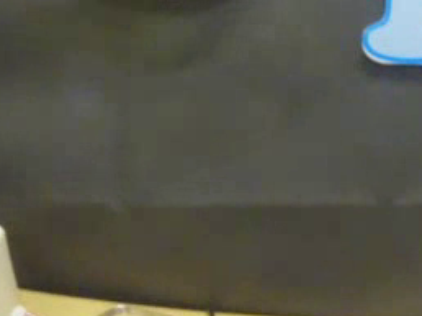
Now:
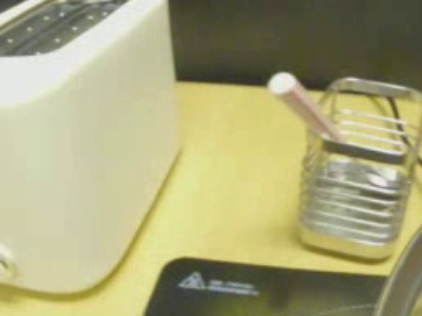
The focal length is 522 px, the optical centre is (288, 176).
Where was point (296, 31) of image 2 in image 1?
[128, 255]
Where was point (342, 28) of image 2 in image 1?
[166, 252]
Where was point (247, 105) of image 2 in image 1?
[96, 313]
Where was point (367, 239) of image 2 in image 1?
out of view
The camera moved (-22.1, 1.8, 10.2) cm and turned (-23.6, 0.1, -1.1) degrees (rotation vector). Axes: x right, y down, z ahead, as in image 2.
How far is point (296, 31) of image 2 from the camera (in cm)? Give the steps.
In image 1: (128, 255)
Lens distortion: too large to triangulate
Depth by eye ≈ 57.9 cm
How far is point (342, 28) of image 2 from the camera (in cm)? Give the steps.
In image 1: (166, 252)
Lens distortion: too large to triangulate
Depth by eye ≈ 57.3 cm
